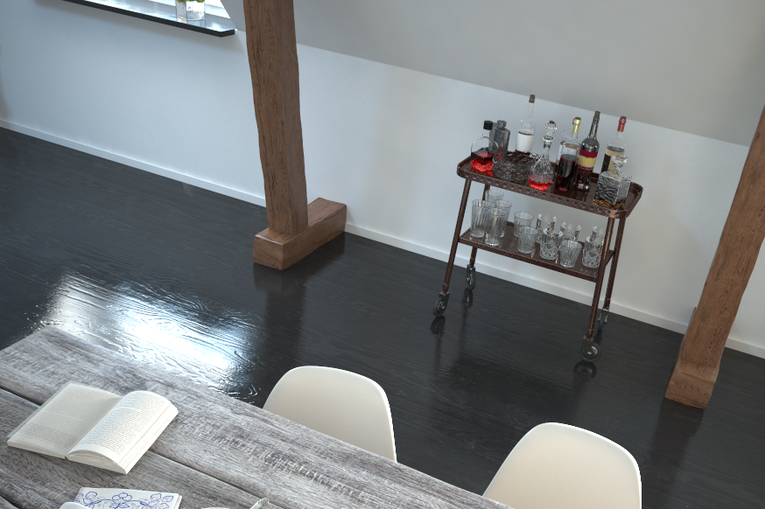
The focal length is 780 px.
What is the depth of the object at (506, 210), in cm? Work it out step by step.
Opposite edges: (494, 200), (503, 237)
Actual size ≈ 17.1 cm
Size in the image = sqrt((503 - 494)^2 + (237 - 200)^2) = 38 px
Depth = focal length * actual size / size in the image = 780 * 17.1 / 38 = 351.0 cm
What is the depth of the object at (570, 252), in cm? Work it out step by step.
Opposite edges: (570, 240), (570, 268)
Actual size ≈ 12.2 cm
Size in the image = 268 - 240 = 28 px
Depth = focal length * actual size / size in the image = 780 * 12.2 / 28 = 339.9 cm
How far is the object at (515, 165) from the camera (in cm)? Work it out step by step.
Opposite edges: (494, 162), (535, 162)
Actual size ≈ 17.7 cm
Size in the image = 535 - 494 = 41 px
Depth = focal length * actual size / size in the image = 780 * 17.7 / 41 = 336.7 cm
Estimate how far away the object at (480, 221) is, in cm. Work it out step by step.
Opposite edges: (481, 199), (479, 238)
Actual size ≈ 17.5 cm
Size in the image = sqrt((481 - 479)^2 + (238 - 199)^2) = 39 px
Depth = focal length * actual size / size in the image = 780 * 17.5 / 39 = 350.0 cm
